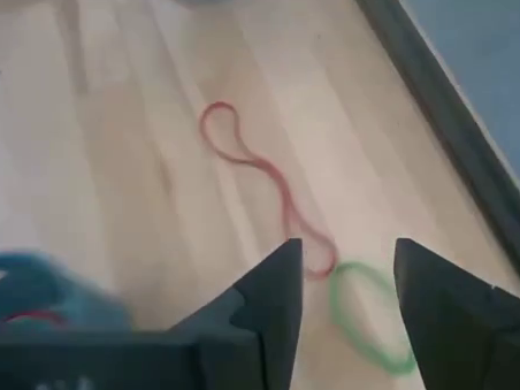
Query: Quick one: is the teal bin at 6,291 leftward of the tool tip?
1) Yes
2) No
Result: 1
Query: Gripper vs the teal bin at 6,291 in the camera picture: move up or move down to point straight at it?
1) up
2) down
Result: 2
